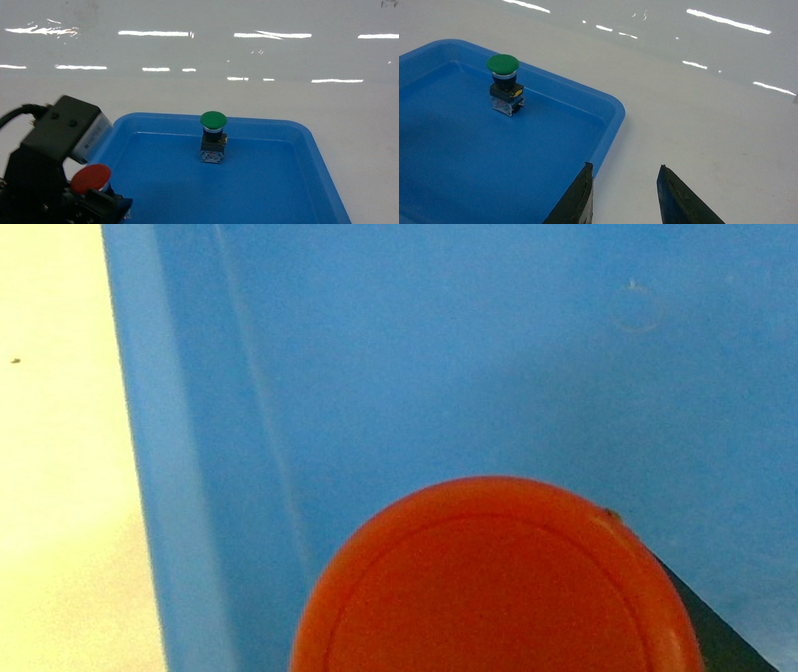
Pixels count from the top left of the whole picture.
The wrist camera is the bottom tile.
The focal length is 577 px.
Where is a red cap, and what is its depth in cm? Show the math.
Location: (496, 629)
Edge pixels: (302, 616), (688, 616)
Apparent span = 688 - 302 = 386 px
Physical span ≈ 4.3 cm
Depth = focal length × physical span / apparent span = 577 × 4.3 / 386 = 6.4 cm
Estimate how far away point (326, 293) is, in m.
0.177
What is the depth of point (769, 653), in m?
0.129
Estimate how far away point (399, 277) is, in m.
0.178
